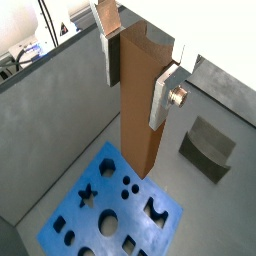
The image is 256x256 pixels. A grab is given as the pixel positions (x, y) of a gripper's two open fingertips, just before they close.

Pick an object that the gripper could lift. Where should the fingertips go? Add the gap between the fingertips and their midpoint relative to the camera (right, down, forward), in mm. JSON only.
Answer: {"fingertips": [[204, 151], [207, 178]], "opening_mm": 61, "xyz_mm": [218, 71, 421]}

